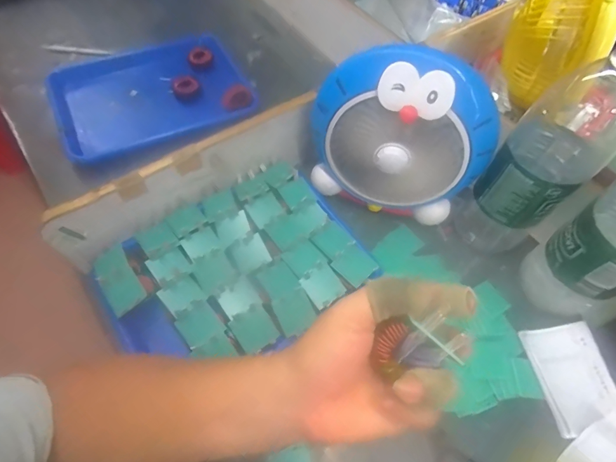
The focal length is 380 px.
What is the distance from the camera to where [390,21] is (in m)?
0.669

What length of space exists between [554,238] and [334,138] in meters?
0.313

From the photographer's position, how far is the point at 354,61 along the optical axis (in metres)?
0.450

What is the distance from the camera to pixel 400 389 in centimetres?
23.3

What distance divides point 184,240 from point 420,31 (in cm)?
54.0

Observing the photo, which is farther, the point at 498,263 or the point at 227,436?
the point at 498,263

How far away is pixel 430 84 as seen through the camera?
0.426 m

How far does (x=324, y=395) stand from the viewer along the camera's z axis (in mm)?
242

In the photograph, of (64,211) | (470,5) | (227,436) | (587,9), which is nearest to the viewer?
(227,436)

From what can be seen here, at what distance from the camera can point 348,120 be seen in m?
0.491

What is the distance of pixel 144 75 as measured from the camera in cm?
74.2

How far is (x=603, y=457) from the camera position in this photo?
0.438 metres

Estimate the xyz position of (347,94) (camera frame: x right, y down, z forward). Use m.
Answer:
(0.049, -0.170, 0.474)

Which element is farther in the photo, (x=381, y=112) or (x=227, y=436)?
(x=381, y=112)

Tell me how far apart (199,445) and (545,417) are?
16.51 inches

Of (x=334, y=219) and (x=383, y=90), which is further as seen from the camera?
(x=334, y=219)

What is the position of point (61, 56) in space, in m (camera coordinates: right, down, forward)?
(-0.499, -0.354, 0.769)

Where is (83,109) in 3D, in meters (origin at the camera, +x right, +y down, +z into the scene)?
(-0.412, -0.223, 0.699)

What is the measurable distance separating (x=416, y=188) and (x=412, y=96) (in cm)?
13.8

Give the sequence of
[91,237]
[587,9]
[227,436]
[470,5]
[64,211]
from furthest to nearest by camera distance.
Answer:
[470,5] → [587,9] → [91,237] → [64,211] → [227,436]

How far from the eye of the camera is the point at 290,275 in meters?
0.495

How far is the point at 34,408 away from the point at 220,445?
5.36 inches

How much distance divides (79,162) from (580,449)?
775 mm
